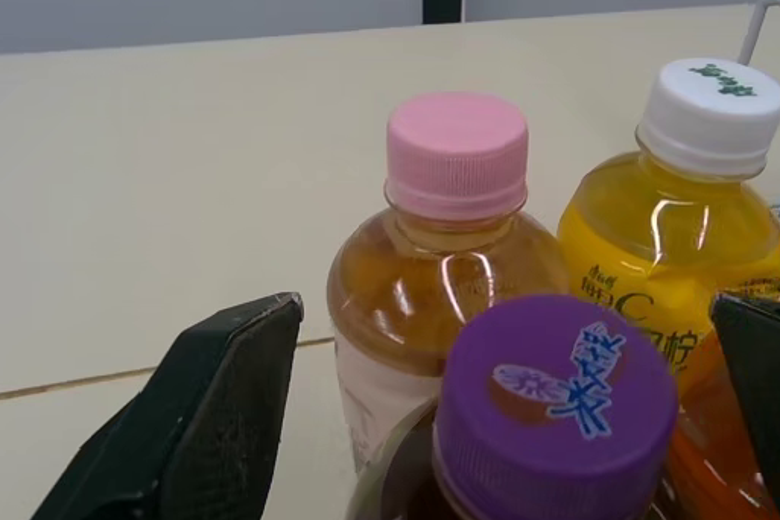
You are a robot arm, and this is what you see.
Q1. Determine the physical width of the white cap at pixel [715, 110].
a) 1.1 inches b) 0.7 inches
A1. a

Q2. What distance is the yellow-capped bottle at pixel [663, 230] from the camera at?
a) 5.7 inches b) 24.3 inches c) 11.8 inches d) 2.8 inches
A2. a

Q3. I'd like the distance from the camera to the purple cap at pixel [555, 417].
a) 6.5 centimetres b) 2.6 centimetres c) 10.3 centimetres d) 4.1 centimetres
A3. a

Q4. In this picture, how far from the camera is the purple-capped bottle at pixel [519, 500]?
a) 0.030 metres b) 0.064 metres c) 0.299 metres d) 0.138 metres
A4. b

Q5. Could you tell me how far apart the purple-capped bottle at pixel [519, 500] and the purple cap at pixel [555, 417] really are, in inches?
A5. 0.4 inches

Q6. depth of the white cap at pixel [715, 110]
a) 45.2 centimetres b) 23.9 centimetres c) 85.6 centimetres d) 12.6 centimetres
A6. d

